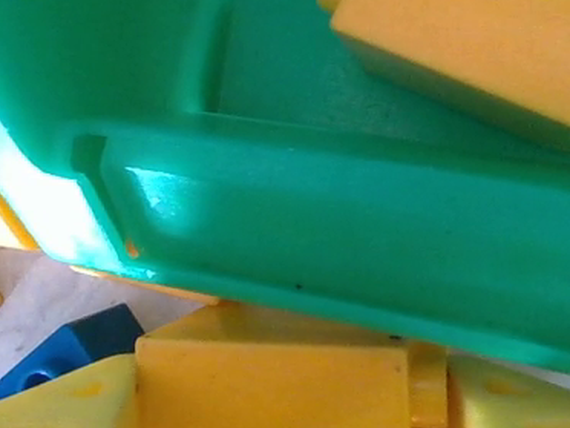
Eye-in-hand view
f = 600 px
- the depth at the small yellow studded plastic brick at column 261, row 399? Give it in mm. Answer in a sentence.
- I'd estimate 80 millimetres.
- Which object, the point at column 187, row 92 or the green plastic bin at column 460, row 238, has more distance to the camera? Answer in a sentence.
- The farther one is the point at column 187, row 92.
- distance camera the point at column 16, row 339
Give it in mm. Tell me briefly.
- 132 millimetres, roughly.
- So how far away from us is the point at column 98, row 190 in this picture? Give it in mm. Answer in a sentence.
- The depth is 71 millimetres.
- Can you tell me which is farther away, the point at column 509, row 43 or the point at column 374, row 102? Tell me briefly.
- The point at column 374, row 102, I'd say.
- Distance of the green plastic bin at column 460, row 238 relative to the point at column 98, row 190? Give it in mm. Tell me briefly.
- About 41 millimetres.
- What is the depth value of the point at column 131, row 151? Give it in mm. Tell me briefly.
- Somewhere near 69 millimetres.
